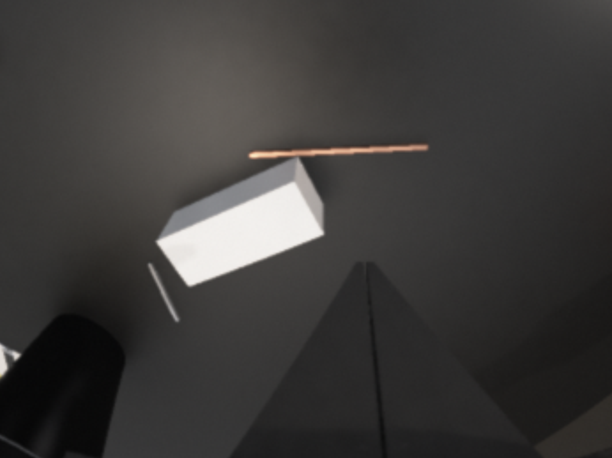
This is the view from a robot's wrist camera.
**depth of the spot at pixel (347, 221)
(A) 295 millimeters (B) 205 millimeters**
B

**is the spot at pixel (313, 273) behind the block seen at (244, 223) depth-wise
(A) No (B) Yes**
B

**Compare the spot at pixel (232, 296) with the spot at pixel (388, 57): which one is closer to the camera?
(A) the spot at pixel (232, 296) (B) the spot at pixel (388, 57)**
B

